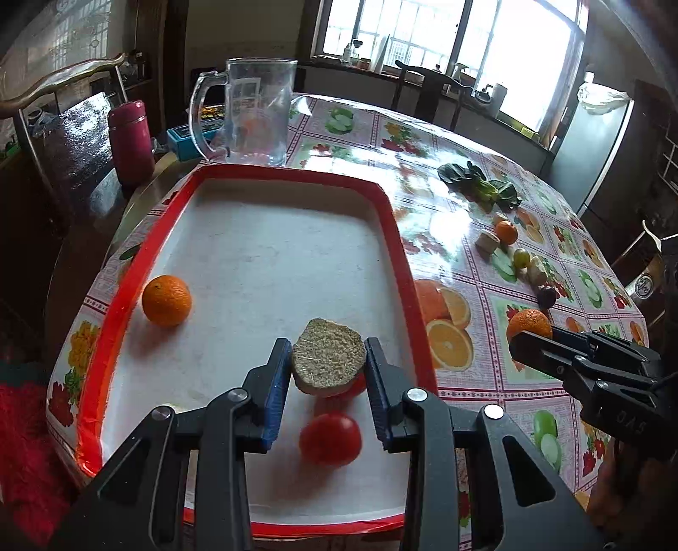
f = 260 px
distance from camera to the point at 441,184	37.4 centimeters
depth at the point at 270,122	25.6 centimeters
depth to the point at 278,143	28.4 centimeters
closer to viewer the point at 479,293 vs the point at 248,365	The point at 248,365
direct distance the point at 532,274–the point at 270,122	37.3 centimeters
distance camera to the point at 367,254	23.8 centimeters
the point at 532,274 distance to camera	26.2 centimeters
